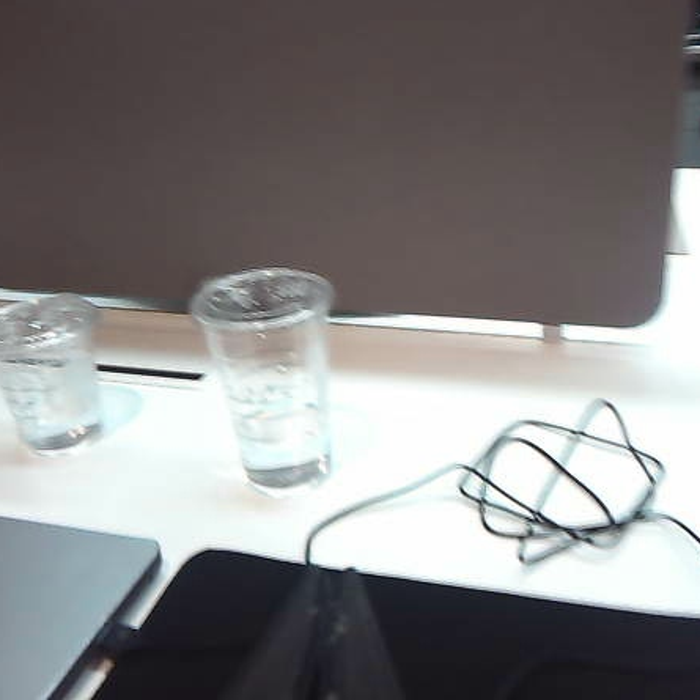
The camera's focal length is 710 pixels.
How far forward must the end effector still travel before its fingertips draw level with the laptop @ (3, 601)? Answer in cm. Tell me briefly.
Roughly 20.2 centimetres.

Find: distance between gripper tips and the cup @ (261, 318). Answer in cm. Tell me briefly.
About 37.5 centimetres from the cup @ (261, 318).

What's the left-right and up-down distance between where the gripper is pointing and the laptop @ (3, 601)? Answer in cm. Tell me briefly.
22.6 centimetres left and 27.5 centimetres down.

